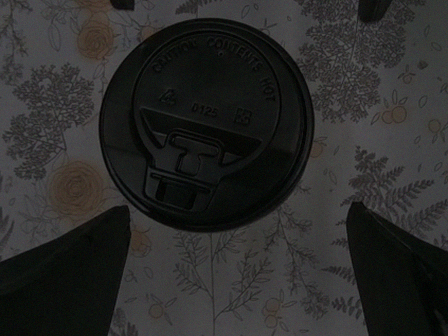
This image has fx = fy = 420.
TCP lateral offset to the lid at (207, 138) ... 1.2 centimetres to the left
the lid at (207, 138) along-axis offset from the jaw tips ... 3.1 centimetres
